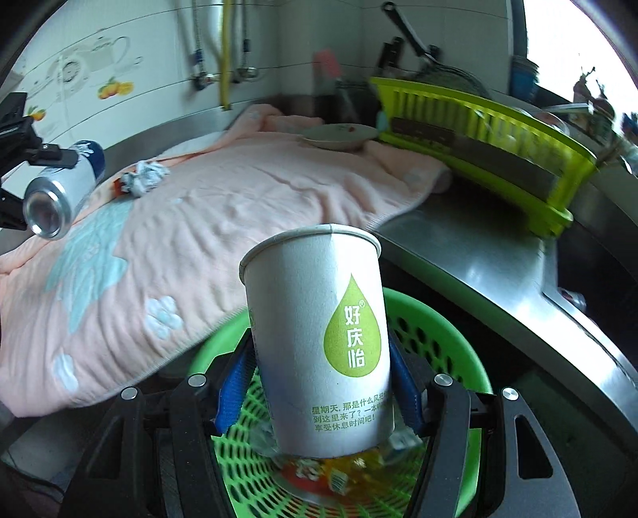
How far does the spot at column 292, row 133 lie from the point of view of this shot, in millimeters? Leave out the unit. 602
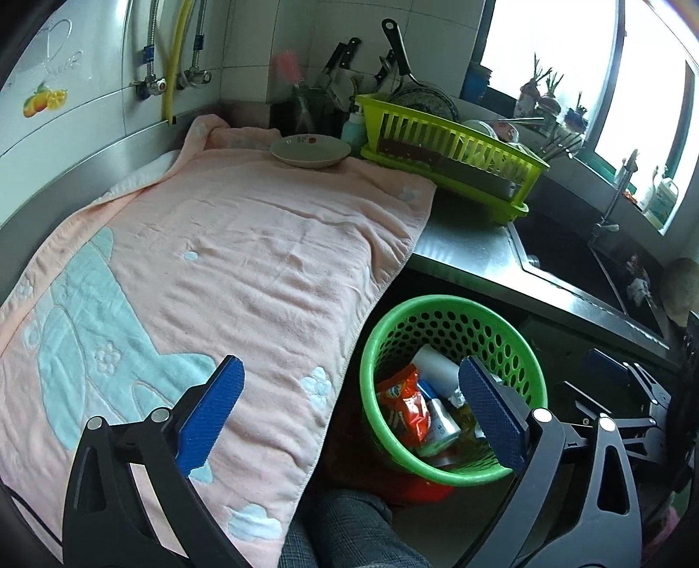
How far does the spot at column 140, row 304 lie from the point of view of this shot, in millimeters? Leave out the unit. 236
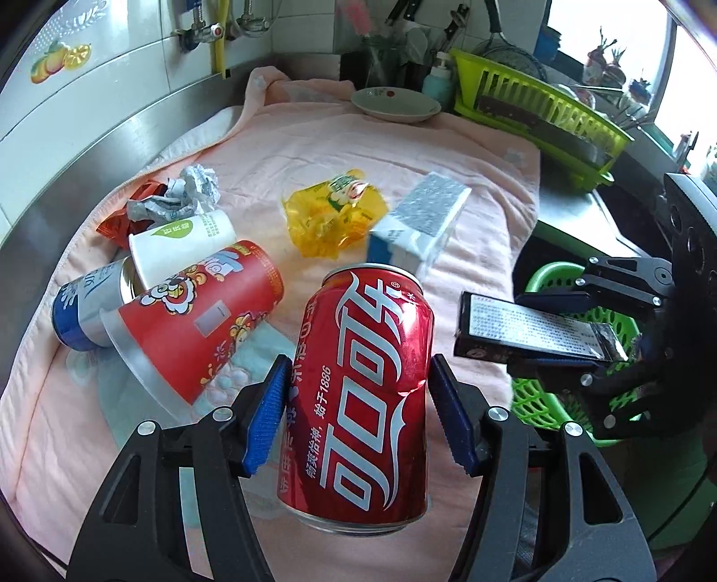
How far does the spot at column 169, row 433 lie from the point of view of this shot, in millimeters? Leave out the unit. 65
